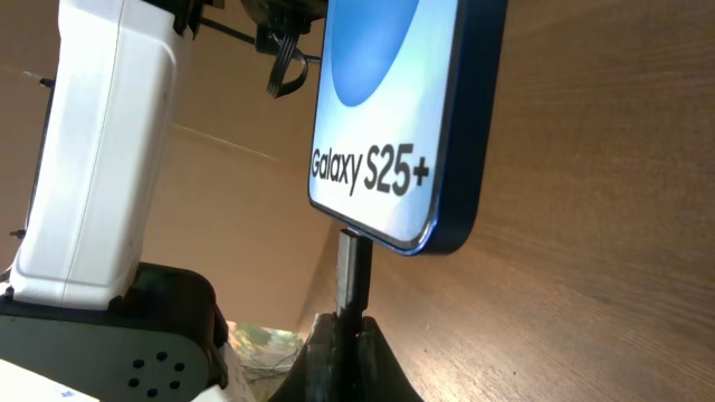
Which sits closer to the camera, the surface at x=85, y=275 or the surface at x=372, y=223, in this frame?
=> surface at x=372, y=223
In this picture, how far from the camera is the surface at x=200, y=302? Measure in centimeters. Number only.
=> 27.1
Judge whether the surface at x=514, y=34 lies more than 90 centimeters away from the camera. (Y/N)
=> N
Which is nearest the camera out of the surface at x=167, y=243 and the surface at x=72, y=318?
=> surface at x=72, y=318
